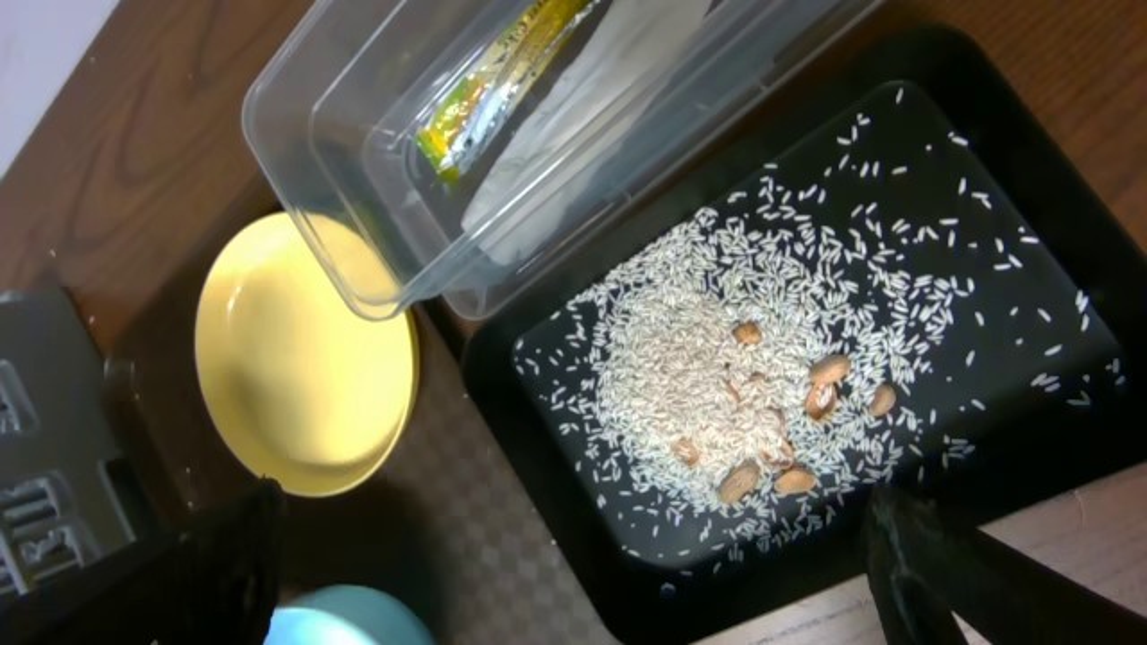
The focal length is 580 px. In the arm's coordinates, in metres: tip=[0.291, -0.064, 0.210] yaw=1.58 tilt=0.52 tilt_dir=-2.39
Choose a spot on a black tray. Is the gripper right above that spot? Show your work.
Black tray: at (1058, 448)
Going straight down, the gripper lands at: (723, 367)
Gap right in the picture ≈ 0.140 m
Gap up in the picture ≈ -0.028 m
Picture right, in the arm's axes = (cos(yaw), sin(yaw)) = (cos(1.58), sin(1.58)) = (-0.009, 1.000)
Picture up, in the arm's axes = (-sin(yaw), cos(yaw)) = (-1.000, -0.009)
Move = gap right * picture right + gap up * picture up = 0.140 * (-0.009, 1.000) + (-0.028) * (-1.000, -0.009) = (0.027, 0.140) m
Goal = tip + move = (0.291, -0.064) + (0.027, 0.140) = (0.318, 0.076) m
Distance to move = sqrt(0.027^2 + 0.140^2) = 0.143 m
Lined up (within 0.02 m)? 0.143 >= 0.02, so no
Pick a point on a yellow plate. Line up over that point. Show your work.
Yellow plate: at (309, 368)
Going straight down, the gripper lands at: (723, 367)
Gap right in the picture ≈ -0.274 m
Gap up in the picture ≈ -0.015 m
Picture right, in the arm's axes = (cos(yaw), sin(yaw)) = (cos(1.58), sin(1.58)) = (-0.009, 1.000)
Picture up, in the arm's axes = (-sin(yaw), cos(yaw)) = (-1.000, -0.009)
Move = gap right * picture right + gap up * picture up = -0.274 * (-0.009, 1.000) + (-0.015) * (-1.000, -0.009) = (0.017, -0.274) m
Goal = tip + move = (0.291, -0.064) + (0.017, -0.274) = (0.308, -0.338) m
Distance to move = sqrt(0.017^2 + (-0.274)^2) = 0.275 m
Lined up to begin with (within 0.02 m)? 0.275 >= 0.02, so no
